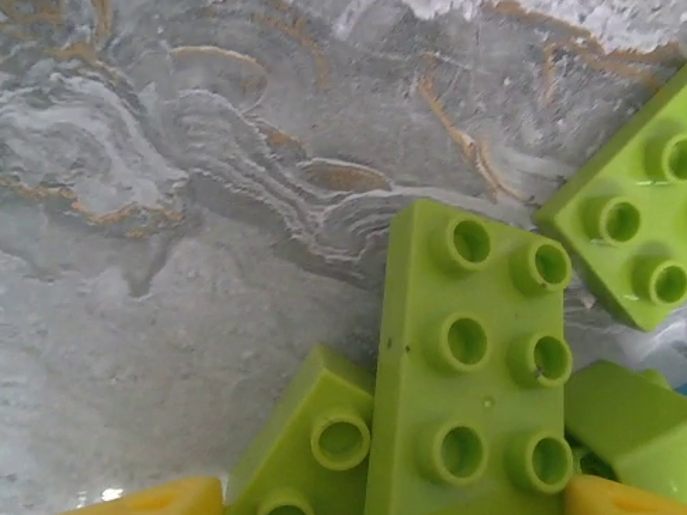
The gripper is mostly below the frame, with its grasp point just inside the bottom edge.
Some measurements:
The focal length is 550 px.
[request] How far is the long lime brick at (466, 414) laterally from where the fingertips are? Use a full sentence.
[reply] The sideways correction needed to align the end effector with the long lime brick at (466, 414) is 0.5 in to the right.
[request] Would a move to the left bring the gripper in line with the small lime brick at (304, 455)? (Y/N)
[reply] Y
